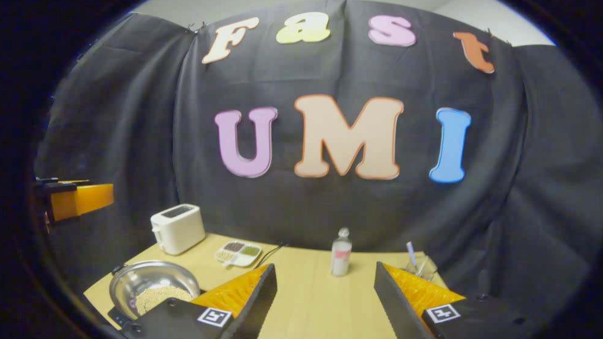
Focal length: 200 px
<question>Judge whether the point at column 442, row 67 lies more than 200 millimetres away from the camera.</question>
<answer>yes</answer>
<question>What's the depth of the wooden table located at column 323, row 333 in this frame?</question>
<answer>292 millimetres or so.</answer>
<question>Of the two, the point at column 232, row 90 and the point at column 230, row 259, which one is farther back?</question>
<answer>The point at column 232, row 90, I'd say.</answer>
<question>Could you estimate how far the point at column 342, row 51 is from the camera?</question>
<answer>568 millimetres or so.</answer>
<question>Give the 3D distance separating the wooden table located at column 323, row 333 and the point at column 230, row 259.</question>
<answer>My estimate is 421 millimetres.</answer>
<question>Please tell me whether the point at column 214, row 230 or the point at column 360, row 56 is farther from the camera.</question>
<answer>That would be the point at column 214, row 230.</answer>
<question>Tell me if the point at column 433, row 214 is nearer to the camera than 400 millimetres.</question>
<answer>no</answer>
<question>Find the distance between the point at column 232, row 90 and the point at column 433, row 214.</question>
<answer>roughly 959 millimetres</answer>
